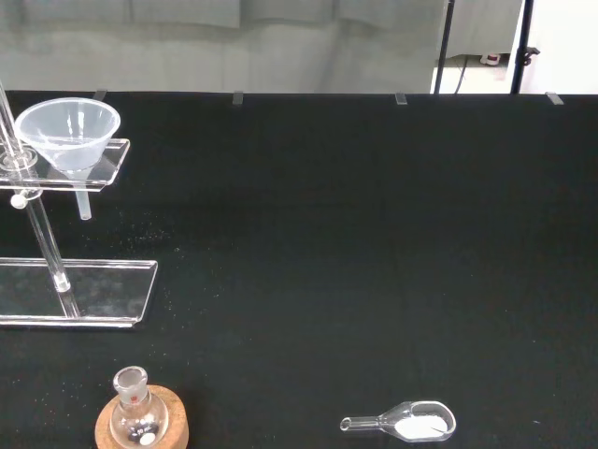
the funnel at column 67, row 133 camera distance: 55.0 centimetres
the funnel at column 67, row 133 width across: 7.7 centimetres
